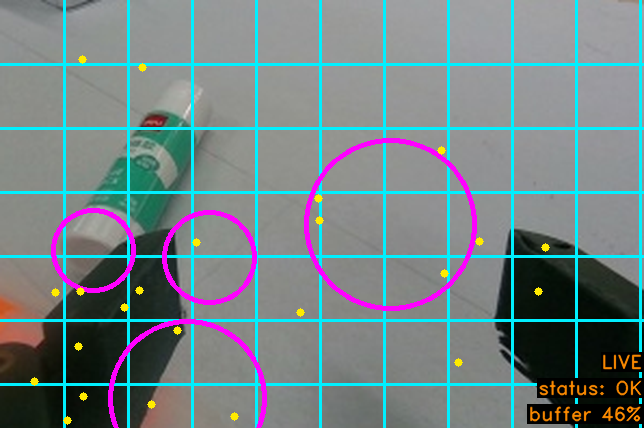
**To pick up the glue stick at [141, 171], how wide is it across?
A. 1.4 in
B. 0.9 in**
B.

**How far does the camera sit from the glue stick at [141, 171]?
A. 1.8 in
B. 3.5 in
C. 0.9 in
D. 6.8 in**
D.

